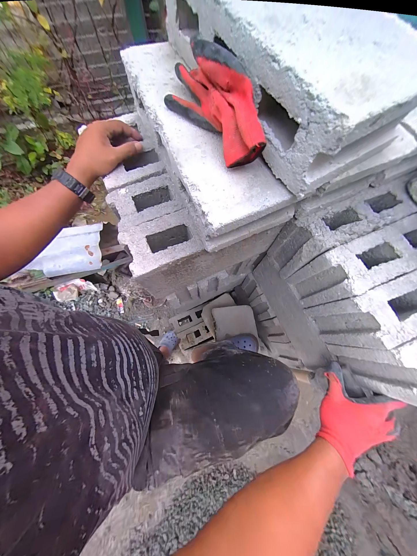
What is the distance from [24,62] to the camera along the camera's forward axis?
2.883 feet

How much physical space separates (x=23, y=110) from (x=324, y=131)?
4.621 feet

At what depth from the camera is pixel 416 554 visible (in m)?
0.878

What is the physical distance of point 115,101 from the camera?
1.122m

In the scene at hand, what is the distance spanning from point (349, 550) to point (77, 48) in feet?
10.095

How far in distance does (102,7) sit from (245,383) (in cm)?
165.1

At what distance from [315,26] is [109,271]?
1.471 meters

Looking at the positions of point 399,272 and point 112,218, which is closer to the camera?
point 399,272

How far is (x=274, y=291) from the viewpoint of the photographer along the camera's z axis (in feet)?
2.045

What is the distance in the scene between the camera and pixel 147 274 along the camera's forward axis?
321mm

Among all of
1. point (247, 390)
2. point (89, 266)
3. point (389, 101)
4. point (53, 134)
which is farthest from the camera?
point (53, 134)

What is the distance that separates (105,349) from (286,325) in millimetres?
566

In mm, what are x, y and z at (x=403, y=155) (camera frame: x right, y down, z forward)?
(314, -198, 286)

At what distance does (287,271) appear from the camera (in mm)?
466

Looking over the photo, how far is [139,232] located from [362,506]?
6.128 feet

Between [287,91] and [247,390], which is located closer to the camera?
[287,91]

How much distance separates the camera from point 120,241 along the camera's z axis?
12.88 inches

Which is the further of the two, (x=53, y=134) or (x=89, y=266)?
(x=53, y=134)

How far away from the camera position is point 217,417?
343 millimetres

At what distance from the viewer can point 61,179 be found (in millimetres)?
333

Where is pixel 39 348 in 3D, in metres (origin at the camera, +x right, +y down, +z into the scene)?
(-0.181, 0.075, 0.191)

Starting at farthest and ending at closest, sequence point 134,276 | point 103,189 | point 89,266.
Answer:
point 103,189 → point 89,266 → point 134,276

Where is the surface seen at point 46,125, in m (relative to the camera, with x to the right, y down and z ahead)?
(-0.869, -0.818, 0.953)
